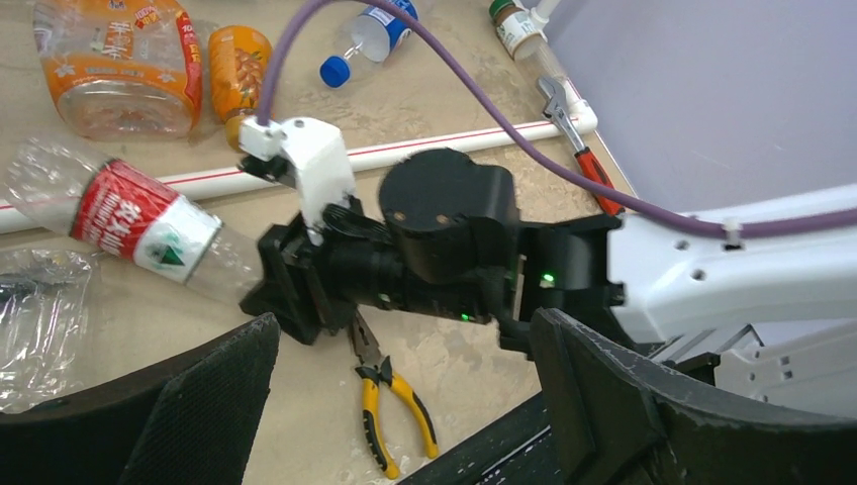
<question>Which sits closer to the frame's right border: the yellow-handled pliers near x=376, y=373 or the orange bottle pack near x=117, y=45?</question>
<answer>The yellow-handled pliers</answer>
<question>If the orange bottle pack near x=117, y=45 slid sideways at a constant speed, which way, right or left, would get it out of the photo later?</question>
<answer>Right</answer>
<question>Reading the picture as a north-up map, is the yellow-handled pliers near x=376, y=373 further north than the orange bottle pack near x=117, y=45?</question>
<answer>No</answer>
